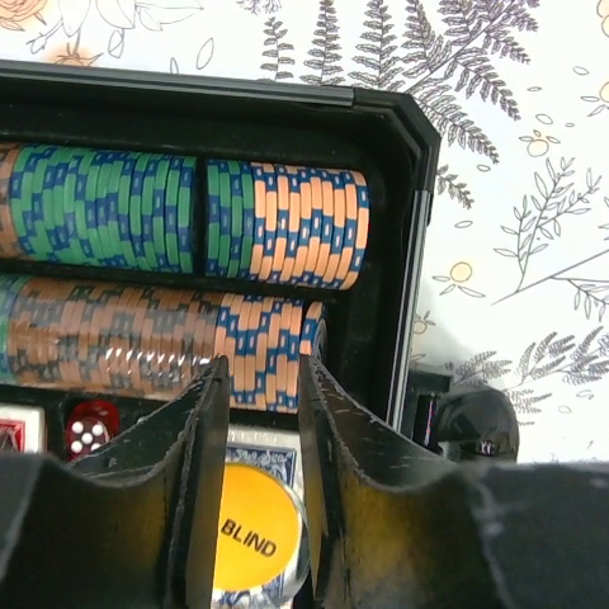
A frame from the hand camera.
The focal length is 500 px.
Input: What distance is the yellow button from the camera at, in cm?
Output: 17.3 centimeters
